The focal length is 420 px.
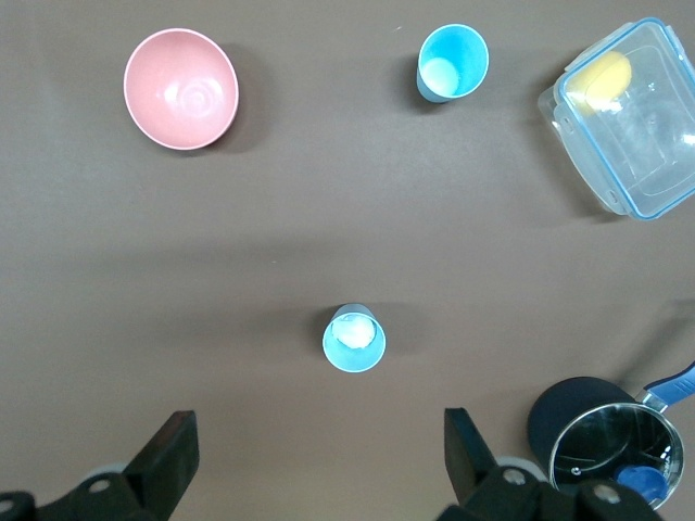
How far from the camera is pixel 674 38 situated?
1.520 feet

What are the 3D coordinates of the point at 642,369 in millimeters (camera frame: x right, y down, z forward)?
(424, 156, 604)

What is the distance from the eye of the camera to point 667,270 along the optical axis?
0.577 meters

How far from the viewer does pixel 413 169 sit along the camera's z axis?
1.823 feet

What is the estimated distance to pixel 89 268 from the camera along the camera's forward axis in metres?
0.581

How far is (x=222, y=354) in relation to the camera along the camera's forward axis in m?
0.603

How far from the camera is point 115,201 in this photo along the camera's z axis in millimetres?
565

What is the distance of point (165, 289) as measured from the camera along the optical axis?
0.586 m

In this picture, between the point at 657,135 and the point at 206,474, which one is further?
the point at 206,474

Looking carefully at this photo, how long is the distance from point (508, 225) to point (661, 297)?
0.245 m

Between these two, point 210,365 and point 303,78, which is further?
point 210,365

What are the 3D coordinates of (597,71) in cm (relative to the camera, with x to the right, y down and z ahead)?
(28.3, -21.9, 47.6)

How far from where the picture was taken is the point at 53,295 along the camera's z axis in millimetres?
588

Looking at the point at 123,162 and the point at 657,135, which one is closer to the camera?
the point at 657,135

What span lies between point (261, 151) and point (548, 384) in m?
0.523

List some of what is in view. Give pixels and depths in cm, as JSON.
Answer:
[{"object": "black pot", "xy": [597, 435], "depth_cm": 59.1}]

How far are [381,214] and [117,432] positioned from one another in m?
0.509

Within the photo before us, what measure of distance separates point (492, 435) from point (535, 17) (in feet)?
1.888
